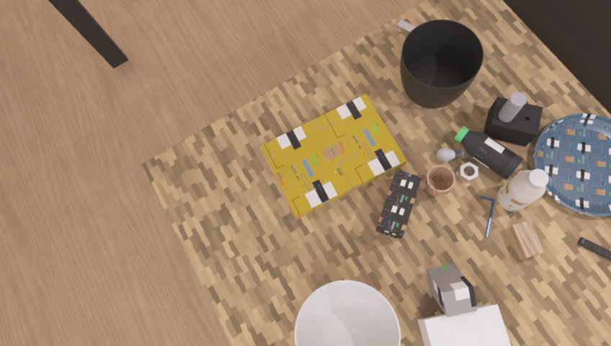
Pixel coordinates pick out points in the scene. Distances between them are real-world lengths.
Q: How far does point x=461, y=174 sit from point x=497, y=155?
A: 7.2 cm
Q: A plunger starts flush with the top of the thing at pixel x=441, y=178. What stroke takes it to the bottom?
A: 4.4 cm
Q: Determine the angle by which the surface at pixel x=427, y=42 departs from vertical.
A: 8 degrees
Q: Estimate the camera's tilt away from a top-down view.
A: 19 degrees
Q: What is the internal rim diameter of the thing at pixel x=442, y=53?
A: 14.5 cm
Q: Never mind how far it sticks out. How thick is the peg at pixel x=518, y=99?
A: 2.7 cm
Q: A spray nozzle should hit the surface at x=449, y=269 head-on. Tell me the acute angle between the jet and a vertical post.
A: 61 degrees
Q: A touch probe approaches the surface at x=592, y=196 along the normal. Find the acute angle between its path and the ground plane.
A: 90 degrees
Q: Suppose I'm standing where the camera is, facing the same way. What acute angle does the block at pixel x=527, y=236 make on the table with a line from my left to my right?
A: 75 degrees
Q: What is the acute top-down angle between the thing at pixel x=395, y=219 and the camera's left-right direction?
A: 69 degrees
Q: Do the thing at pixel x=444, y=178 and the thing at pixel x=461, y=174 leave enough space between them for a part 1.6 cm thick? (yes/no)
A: Yes
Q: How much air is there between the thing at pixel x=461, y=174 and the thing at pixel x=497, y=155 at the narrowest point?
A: 1.0 cm
